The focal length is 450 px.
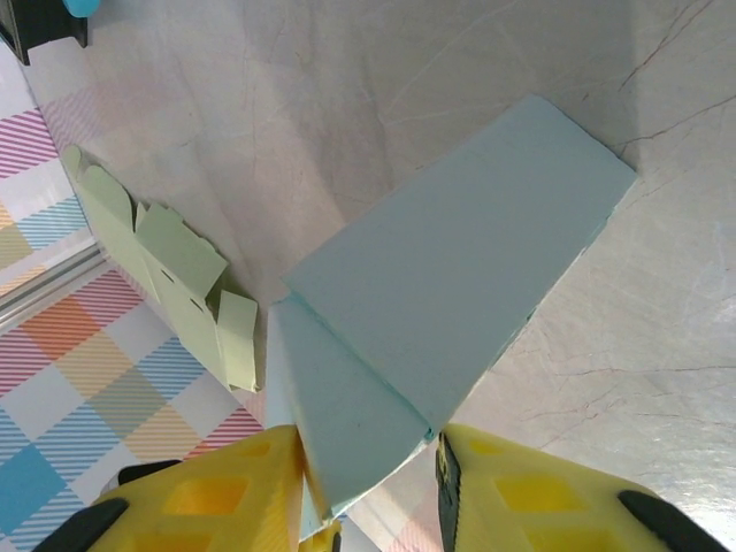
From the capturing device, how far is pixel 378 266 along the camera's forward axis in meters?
0.09

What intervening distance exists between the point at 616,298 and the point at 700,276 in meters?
0.03

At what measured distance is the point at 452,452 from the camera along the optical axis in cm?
7.7

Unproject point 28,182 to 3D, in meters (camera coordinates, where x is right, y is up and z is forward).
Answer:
(-0.448, 0.128, 0.600)

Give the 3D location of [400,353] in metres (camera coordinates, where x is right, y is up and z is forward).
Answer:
(0.007, -0.014, 0.084)

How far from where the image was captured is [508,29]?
0.13m

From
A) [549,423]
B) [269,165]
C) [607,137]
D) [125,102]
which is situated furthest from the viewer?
[125,102]

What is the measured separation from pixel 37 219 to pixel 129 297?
206 mm

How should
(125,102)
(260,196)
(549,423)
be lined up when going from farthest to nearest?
(125,102)
(260,196)
(549,423)

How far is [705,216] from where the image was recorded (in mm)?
124

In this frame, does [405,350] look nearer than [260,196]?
Yes

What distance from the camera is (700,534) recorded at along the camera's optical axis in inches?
2.16

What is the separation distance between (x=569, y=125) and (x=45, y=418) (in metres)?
0.84

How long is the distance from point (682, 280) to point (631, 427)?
0.08m

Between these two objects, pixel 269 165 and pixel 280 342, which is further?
pixel 269 165

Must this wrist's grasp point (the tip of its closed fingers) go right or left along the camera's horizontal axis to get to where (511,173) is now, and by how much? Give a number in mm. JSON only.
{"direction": "right", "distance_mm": 35}

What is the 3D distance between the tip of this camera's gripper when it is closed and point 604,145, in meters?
0.11

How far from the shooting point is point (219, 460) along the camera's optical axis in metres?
0.07

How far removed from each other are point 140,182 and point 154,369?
46.4cm

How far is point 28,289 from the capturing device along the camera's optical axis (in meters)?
0.75

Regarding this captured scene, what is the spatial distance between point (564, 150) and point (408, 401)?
84mm

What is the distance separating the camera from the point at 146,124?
33.2 cm

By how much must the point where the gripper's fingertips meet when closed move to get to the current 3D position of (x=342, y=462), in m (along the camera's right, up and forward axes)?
(-0.005, 0.004, -0.017)

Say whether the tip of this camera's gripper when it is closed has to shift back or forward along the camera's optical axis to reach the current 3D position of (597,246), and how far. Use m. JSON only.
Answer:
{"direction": "forward", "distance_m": 0.058}

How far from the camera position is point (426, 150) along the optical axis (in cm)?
17.5

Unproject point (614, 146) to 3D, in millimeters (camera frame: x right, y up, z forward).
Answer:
(72, 38, 128)
